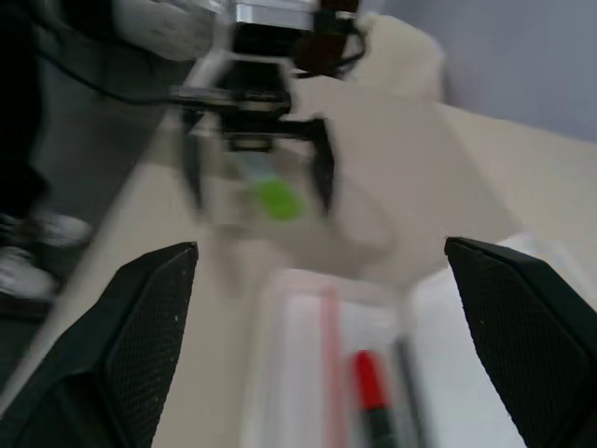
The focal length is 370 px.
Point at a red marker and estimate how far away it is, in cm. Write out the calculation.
Position in the image: (374, 403)
Edges: (359, 403), (386, 397)
Span in pixels = sqrt((386 - 359)**2 + (403 - 397)**2) = 28 px
Physical span ~ 1.4 cm
Distance = focal length * physical span / span in pixels = 370 * 1.4 / 28 = 18.5 cm
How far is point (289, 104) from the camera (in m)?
0.231
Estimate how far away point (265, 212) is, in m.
0.300
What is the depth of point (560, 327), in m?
0.060
